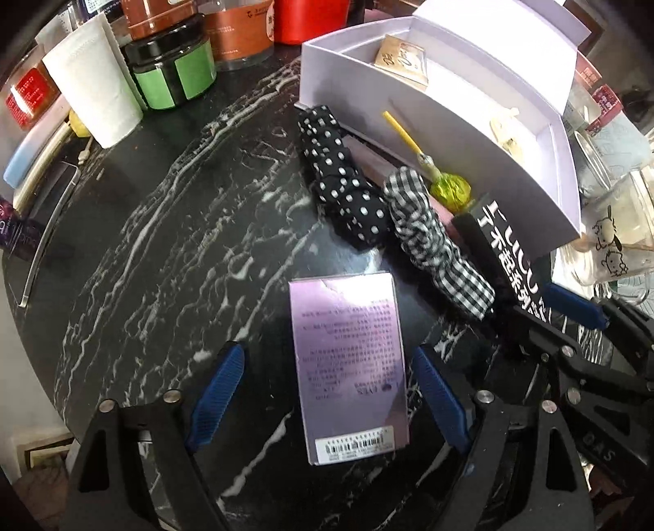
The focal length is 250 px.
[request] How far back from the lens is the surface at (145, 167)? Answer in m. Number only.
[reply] 0.140
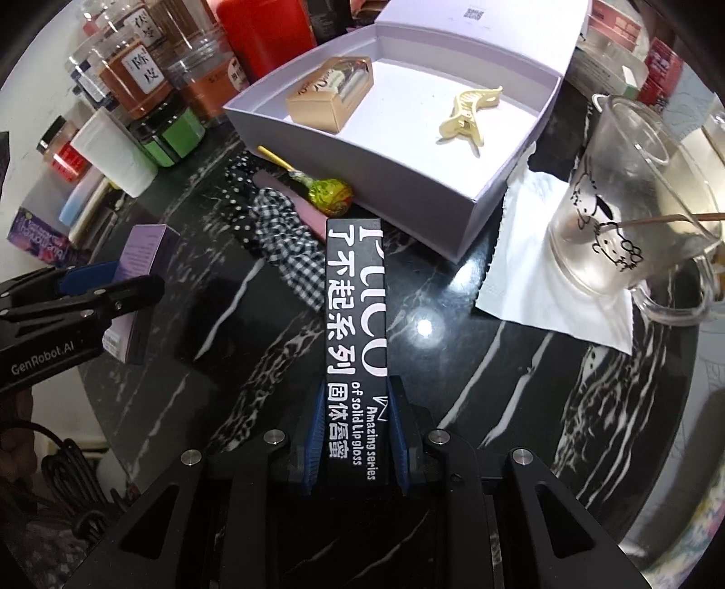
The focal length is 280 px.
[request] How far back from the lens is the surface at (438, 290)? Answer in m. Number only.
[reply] 0.160
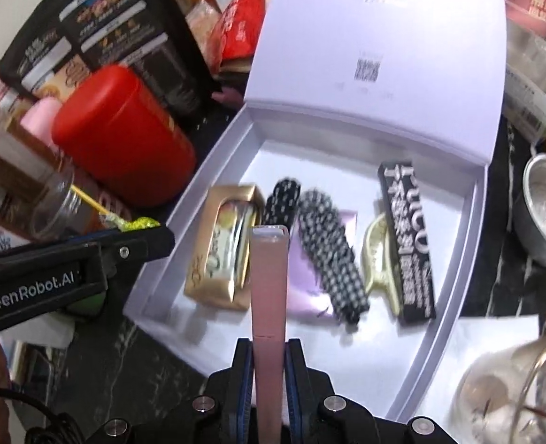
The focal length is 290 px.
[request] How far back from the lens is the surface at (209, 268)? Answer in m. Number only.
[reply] 0.217
